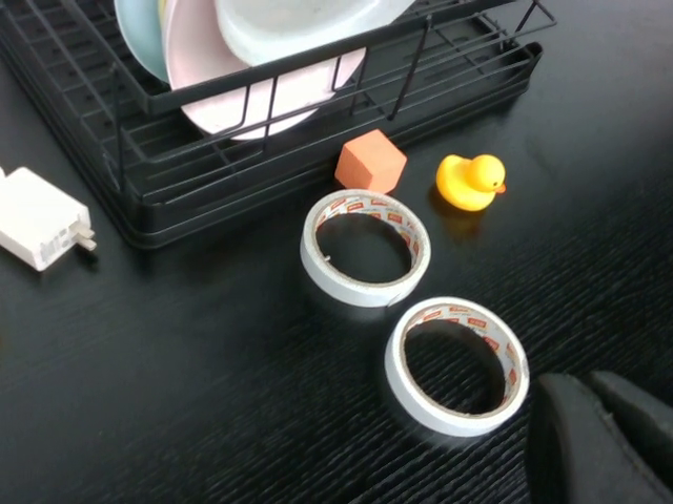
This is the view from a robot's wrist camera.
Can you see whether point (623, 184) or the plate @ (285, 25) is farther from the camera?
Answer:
Point (623, 184)
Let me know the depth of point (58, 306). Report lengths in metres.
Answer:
0.409 metres
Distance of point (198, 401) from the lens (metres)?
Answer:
0.387 metres
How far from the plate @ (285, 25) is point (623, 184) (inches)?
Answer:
13.2 inches
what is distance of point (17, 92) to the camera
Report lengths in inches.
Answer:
20.3 inches
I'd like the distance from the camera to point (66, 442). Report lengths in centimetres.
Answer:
35.9 centimetres
